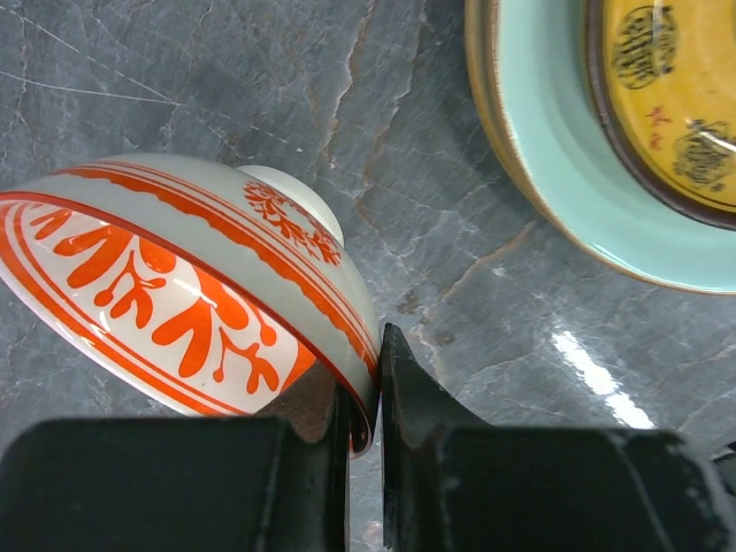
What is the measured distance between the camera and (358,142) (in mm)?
182

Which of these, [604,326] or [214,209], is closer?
[214,209]

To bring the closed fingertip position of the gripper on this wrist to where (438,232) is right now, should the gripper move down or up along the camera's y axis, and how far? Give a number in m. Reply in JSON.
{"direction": "up", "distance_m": 0.038}

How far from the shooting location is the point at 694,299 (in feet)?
0.68

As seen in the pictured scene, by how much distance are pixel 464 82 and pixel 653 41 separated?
6.1cm

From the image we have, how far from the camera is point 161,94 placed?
0.581ft

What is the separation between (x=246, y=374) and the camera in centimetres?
16.5

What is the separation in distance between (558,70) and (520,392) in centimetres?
16.4

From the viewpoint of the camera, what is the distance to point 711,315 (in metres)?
0.21

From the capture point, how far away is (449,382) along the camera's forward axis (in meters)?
0.24

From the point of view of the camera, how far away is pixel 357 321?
10.3 centimetres

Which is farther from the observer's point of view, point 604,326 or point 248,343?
point 604,326

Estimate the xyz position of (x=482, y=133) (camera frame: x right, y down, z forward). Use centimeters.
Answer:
(4.2, -5.7, 17.7)

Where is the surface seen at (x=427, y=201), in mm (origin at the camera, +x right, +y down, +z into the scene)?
(22, -32, 192)

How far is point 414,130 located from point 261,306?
119 millimetres

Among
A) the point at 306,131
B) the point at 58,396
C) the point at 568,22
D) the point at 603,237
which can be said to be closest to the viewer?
the point at 568,22

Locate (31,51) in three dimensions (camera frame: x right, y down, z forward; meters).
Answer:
(-0.132, -0.087, 0.172)

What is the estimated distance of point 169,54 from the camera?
0.557ft

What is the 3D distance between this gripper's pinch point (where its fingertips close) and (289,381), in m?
0.04

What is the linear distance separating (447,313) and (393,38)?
0.399 ft

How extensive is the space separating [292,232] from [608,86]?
0.10 meters

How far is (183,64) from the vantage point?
171mm

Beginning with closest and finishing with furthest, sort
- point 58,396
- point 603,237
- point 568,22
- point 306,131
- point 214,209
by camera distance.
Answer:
point 214,209, point 568,22, point 603,237, point 306,131, point 58,396

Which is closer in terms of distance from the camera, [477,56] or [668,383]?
[477,56]

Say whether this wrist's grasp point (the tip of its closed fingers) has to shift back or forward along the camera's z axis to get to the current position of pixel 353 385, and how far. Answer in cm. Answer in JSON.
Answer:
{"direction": "back", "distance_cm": 5.6}

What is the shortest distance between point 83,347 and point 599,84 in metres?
0.18

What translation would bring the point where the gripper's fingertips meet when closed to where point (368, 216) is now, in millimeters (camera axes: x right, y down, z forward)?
(-1, -45, 48)
